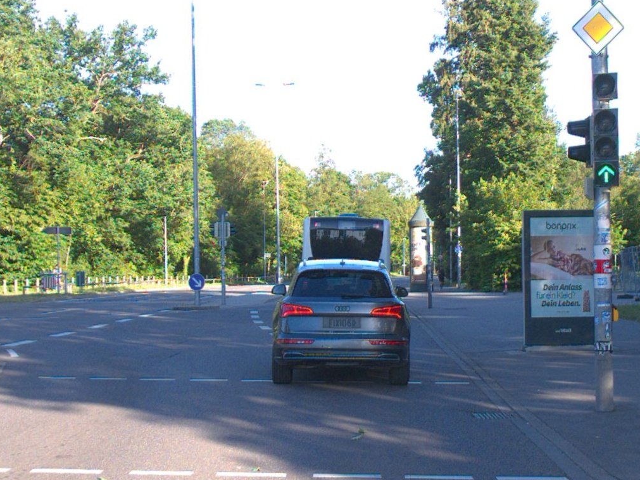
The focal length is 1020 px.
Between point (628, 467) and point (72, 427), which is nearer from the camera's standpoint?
point (628, 467)

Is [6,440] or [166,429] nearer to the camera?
[6,440]

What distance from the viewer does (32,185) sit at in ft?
252

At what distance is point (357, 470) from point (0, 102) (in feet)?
127

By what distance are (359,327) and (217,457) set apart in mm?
4658

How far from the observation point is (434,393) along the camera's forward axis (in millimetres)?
12979

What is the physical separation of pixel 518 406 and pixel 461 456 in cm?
338

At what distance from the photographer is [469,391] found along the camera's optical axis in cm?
1333

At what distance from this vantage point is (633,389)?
12425mm

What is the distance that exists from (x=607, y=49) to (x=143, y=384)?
7.22m

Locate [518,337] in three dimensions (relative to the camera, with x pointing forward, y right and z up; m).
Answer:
(21.45, 4.21, -1.98)

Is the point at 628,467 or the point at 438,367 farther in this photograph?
the point at 438,367

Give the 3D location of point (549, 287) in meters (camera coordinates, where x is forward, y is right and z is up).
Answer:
(18.18, 4.12, -0.81)

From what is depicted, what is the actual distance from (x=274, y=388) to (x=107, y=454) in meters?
4.96

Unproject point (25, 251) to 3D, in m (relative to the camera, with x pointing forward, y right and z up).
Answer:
(73.55, -20.72, -0.81)

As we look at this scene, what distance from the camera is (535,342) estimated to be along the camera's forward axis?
59.5ft

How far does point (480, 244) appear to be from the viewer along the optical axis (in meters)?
72.9

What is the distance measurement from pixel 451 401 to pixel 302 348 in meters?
1.96

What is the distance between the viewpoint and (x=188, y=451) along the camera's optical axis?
879 cm

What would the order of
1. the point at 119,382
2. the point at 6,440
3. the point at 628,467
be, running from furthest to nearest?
the point at 119,382 > the point at 6,440 > the point at 628,467

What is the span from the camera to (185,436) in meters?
9.63

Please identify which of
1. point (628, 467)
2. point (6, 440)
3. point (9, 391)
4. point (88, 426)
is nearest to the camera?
point (628, 467)

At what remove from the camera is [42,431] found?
31.9 feet
